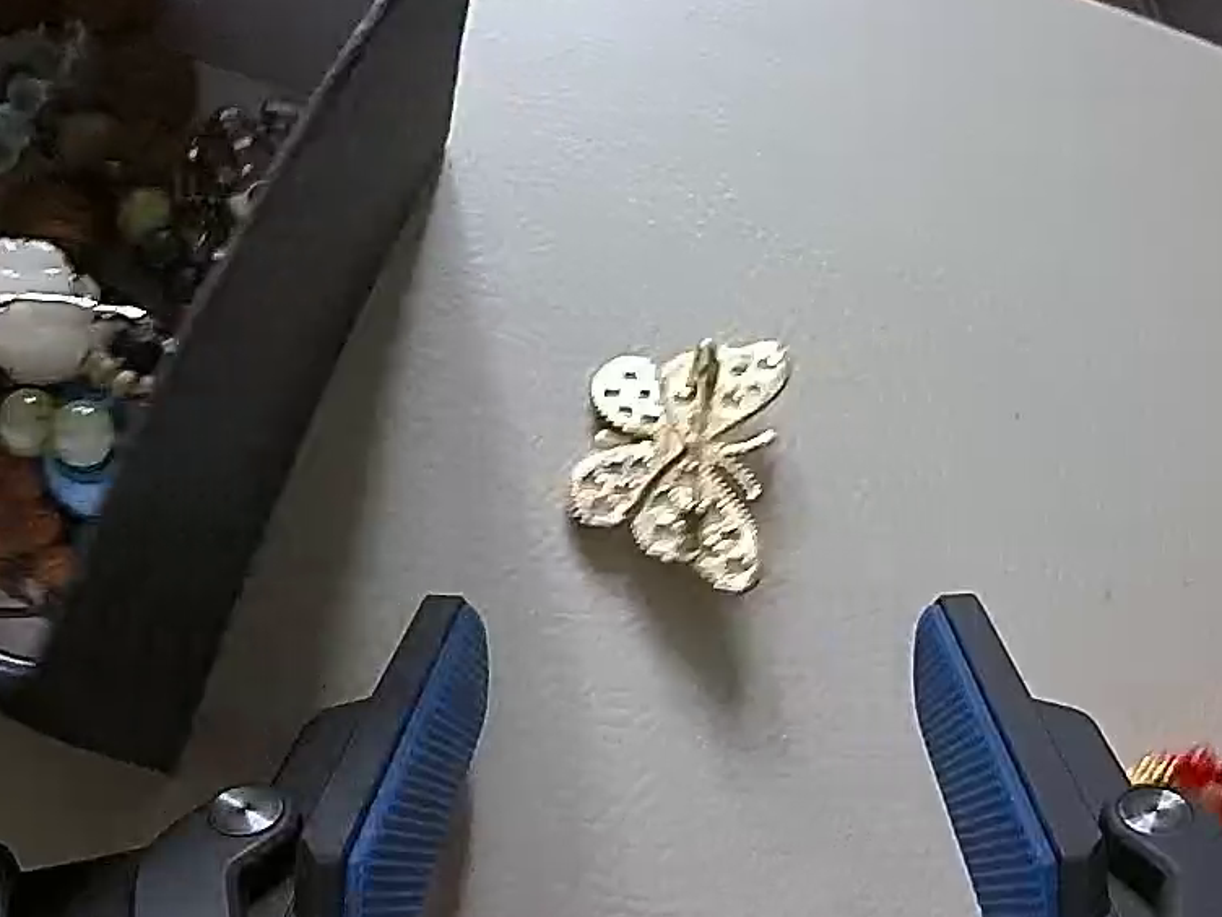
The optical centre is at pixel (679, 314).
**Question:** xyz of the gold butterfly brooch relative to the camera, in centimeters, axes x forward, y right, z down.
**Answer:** (14.9, -0.1, 1.5)

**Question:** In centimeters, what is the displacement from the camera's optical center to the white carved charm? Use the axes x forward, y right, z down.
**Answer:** (10.0, -7.9, -0.7)

